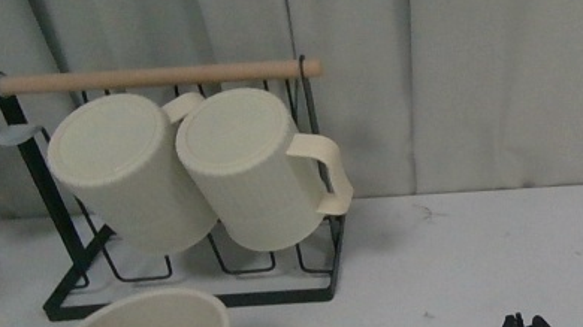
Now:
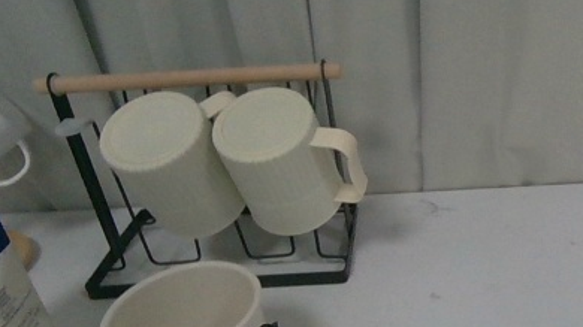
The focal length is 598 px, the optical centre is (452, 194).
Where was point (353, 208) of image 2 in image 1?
[339, 217]
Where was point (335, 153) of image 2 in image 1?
[315, 161]
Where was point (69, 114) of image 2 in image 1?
[19, 118]
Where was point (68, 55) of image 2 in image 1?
[18, 52]
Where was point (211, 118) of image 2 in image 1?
[175, 124]
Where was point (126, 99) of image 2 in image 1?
[84, 100]
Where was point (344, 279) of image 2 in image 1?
[329, 297]
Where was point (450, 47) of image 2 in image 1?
[444, 39]
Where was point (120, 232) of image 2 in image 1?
[84, 245]
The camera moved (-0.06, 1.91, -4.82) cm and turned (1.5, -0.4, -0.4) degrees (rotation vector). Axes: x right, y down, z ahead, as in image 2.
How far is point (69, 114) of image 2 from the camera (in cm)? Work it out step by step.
In image 1: (19, 118)
Lens distortion: small
Without the rotation = (19, 118) rotated by (-1.5, 0.4, 0.4) degrees = (27, 131)
Parallax in x = 27 - 69 = -42 px
Pixels from centre = 27 - 452 = -425 px
Depth = (focal length * move right - pixels from centre * move ahead) / parallax = (598 * (-0.06) - (-425) * (-4.82)) / (-42) = (-35.88 - 2048.5) / (-42) = -2084.38 / (-42) = 49.6 cm
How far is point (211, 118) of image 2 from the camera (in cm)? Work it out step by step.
In image 1: (175, 124)
Lens distortion: small
Without the rotation = (175, 124) rotated by (-1.5, 0.4, 0.4) degrees = (181, 138)
Parallax in x = 181 - 211 = -30 px
Pixels from centre = 181 - 452 = -271 px
Depth = (focal length * move right - pixels from centre * move ahead) / parallax = (598 * (-0.06) - (-271) * (-4.82)) / (-30) = (-35.88 - 1306.22) / (-30) = -1342.1 / (-30) = 44.7 cm
